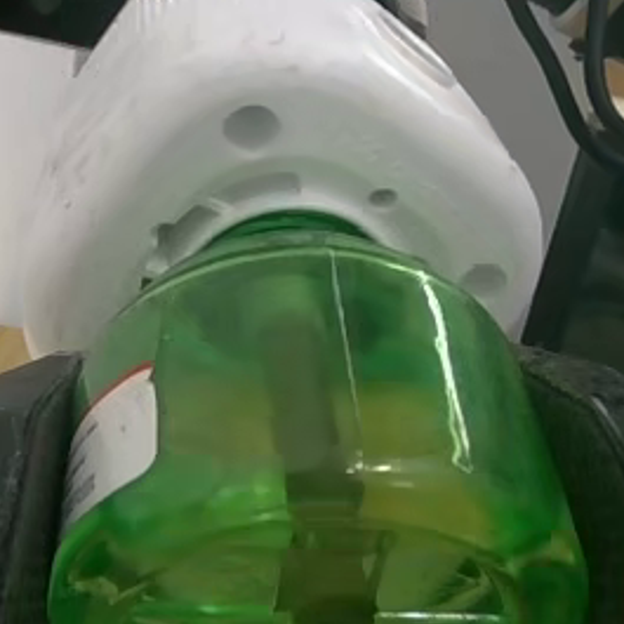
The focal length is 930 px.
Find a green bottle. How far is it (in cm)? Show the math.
Pixel: (319, 552)
Edges: (72, 451), (571, 525)
Apparent span = sqrt((571 - 72)^2 + (525 - 451)^2) = 504 px
True span: about 3.9 cm
Depth = focal length * true span / apparent span = 930 * 3.9 / 504 = 7.2 cm
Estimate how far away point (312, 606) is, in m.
0.071
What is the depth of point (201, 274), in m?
0.080
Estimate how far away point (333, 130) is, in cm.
9.2
